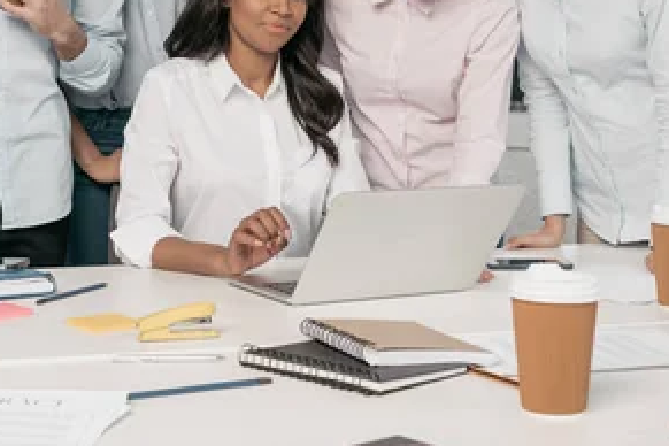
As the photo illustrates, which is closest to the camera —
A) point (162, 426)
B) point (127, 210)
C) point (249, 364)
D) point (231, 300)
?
point (162, 426)

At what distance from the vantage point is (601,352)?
1.55m

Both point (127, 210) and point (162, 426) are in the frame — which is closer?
point (162, 426)

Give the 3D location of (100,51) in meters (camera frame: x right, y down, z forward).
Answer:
(-0.42, -0.30, 2.33)

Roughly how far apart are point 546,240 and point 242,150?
56 centimetres

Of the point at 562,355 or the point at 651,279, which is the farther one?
the point at 651,279

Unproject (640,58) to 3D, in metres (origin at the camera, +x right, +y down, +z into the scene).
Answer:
(0.56, -0.30, 2.48)

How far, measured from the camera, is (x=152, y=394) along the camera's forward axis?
134 cm

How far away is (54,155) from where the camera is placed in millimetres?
2358

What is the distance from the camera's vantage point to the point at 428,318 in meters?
1.75

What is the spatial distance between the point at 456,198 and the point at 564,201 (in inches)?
32.2

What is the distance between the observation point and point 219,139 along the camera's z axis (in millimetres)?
2284

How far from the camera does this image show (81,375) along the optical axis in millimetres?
1420

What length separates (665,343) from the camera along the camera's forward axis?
1607mm

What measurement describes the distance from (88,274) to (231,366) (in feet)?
2.04

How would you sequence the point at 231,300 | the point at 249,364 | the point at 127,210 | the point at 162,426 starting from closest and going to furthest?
the point at 162,426 < the point at 249,364 < the point at 231,300 < the point at 127,210

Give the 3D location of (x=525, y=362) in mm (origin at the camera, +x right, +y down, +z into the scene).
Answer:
(179, 131, 1294)

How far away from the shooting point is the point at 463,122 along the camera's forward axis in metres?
2.45

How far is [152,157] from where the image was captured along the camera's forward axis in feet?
7.26

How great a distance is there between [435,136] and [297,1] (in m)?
0.40

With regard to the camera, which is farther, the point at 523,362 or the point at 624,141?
the point at 624,141

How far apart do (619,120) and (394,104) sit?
0.42 m

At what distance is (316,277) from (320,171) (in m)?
0.58
